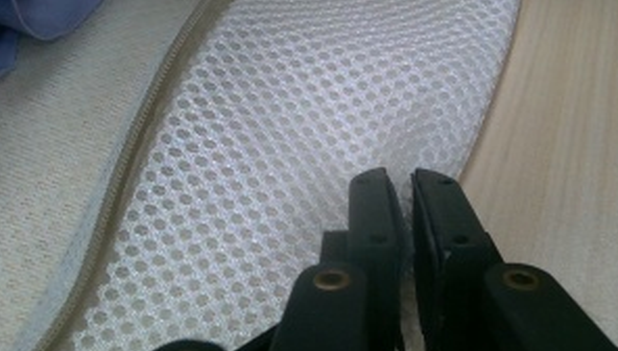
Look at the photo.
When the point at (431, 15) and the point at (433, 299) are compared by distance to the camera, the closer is the point at (433, 299).
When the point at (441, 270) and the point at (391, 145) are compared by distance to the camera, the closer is the point at (441, 270).
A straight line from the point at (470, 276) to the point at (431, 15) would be 11.1 cm long.
